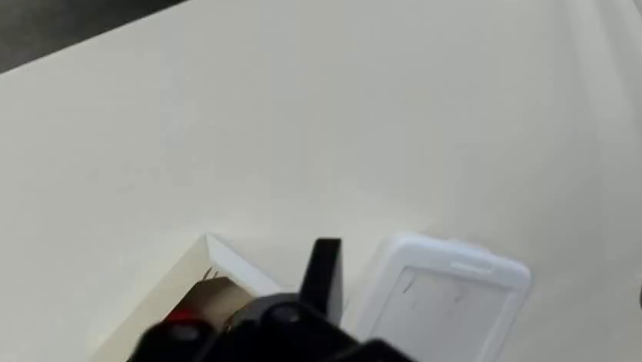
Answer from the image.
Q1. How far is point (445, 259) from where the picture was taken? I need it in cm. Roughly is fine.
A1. 50cm.

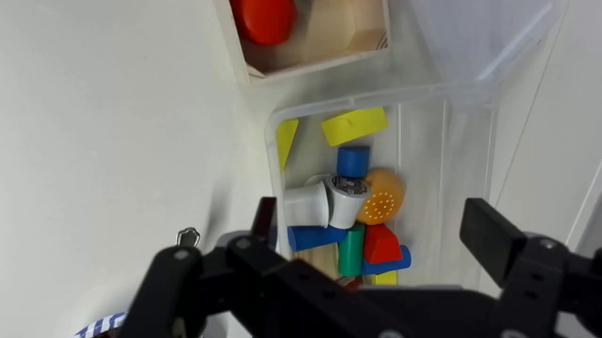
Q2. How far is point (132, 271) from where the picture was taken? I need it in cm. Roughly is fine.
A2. 36cm.

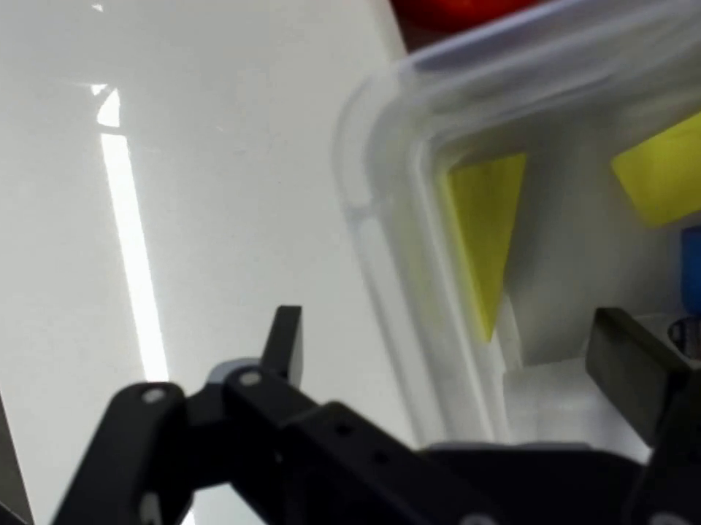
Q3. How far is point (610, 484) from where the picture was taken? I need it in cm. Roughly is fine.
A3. 9cm.

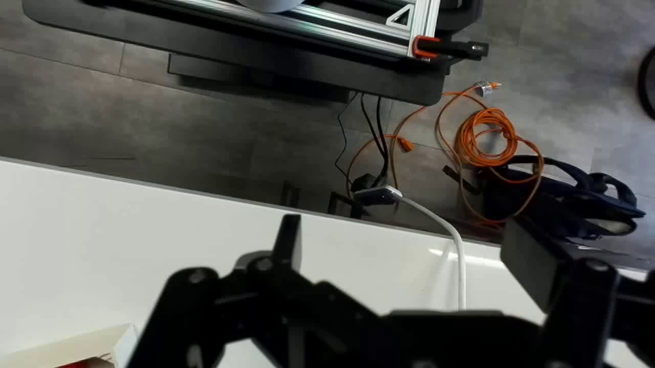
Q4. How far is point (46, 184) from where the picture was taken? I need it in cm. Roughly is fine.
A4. 43cm.

